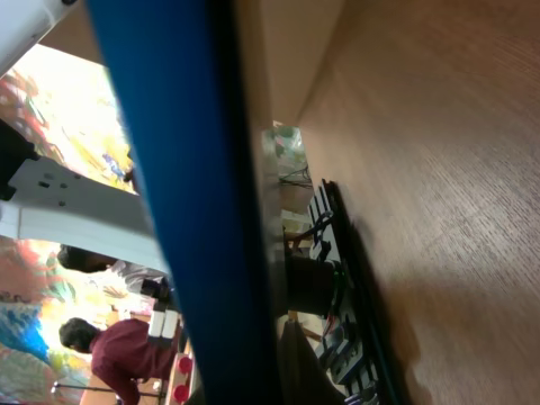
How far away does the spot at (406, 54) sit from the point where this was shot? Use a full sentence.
The distance between the lens and the spot at (406, 54) is 44.4 cm.
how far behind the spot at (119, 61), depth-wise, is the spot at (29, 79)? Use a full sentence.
Relative to the spot at (119, 61), the spot at (29, 79) is further back by 225.6 cm.
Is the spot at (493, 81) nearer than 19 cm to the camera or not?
no
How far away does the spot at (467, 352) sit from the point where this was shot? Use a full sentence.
The distance from the camera to the spot at (467, 352) is 26.0 cm.
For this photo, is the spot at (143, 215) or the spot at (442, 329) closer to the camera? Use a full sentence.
Between the spot at (143, 215) and the spot at (442, 329), the lens is nearest to the spot at (442, 329).
